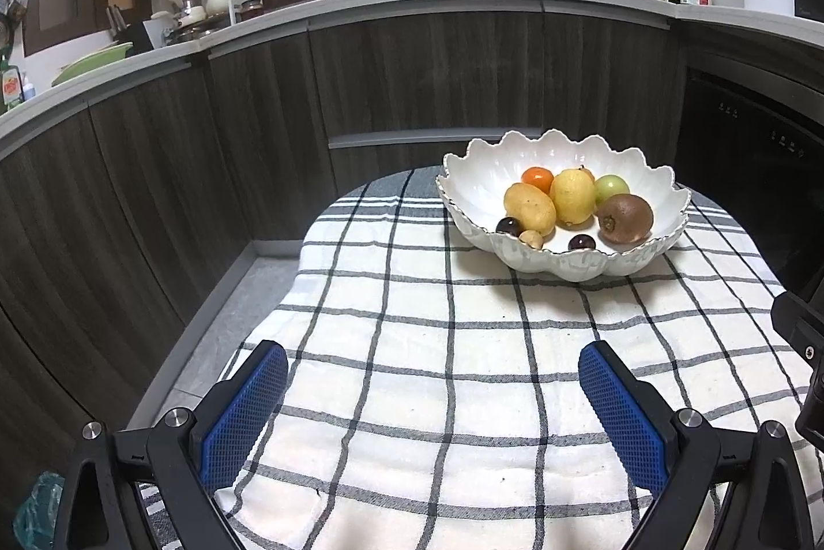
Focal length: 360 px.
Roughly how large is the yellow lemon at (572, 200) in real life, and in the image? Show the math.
Physical span: about 6.4 cm
Endpoints: (572, 168), (572, 227)
Span in pixels = 227 - 168 = 59 px
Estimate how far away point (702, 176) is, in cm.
68.5
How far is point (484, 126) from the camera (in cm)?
87.7
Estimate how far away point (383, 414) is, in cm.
21.8
